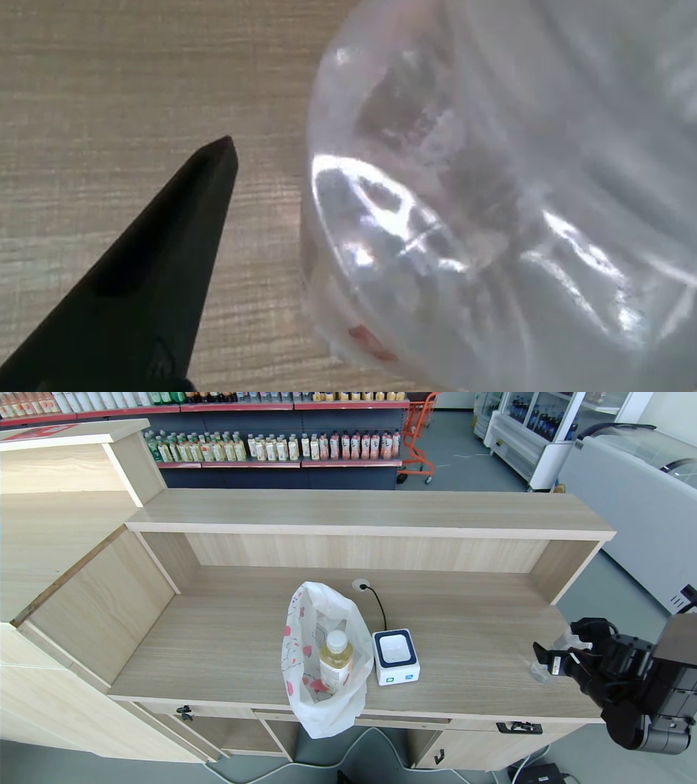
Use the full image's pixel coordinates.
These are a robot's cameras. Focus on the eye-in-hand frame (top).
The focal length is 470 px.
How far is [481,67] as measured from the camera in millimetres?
244

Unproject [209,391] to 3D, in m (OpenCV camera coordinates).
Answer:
(-0.050, 0.071, 0.178)

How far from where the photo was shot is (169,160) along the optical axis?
0.203 metres

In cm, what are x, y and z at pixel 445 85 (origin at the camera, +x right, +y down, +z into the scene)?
(5.0, -5.7, 23.6)

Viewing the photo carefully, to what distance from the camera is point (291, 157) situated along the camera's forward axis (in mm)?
210

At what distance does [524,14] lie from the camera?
0.259 meters

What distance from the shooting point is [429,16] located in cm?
25.5

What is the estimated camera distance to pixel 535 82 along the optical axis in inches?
9.40

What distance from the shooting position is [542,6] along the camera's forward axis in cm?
25.9

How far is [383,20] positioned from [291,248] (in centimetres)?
13.2

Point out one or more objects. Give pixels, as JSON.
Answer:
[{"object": "bottle", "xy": [527, 205]}]

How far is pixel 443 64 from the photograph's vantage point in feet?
0.798
